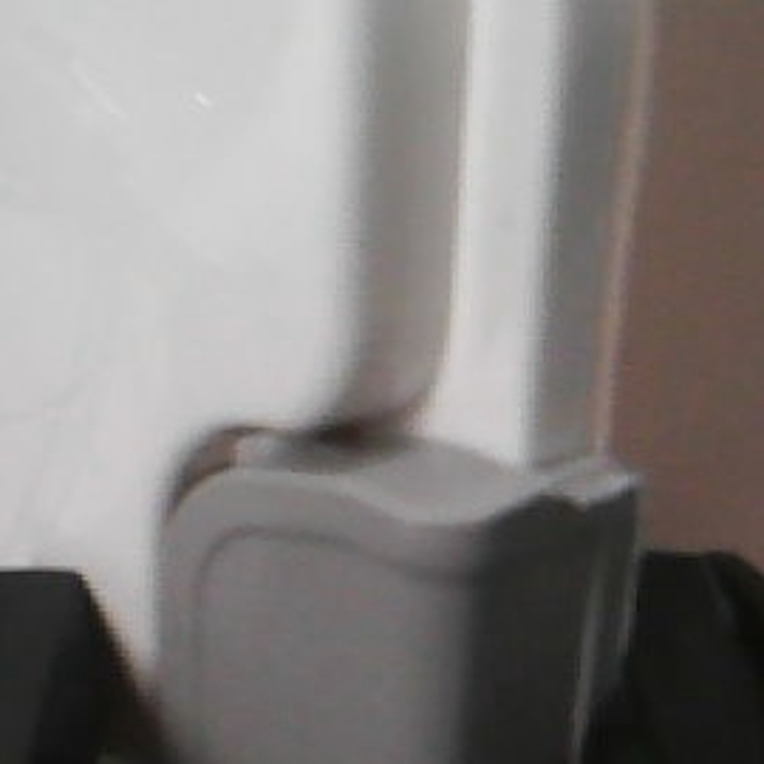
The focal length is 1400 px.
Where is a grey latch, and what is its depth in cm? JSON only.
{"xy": [391, 612], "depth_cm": 8.4}
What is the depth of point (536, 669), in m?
0.088
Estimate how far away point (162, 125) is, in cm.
9.6
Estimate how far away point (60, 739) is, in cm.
9.2
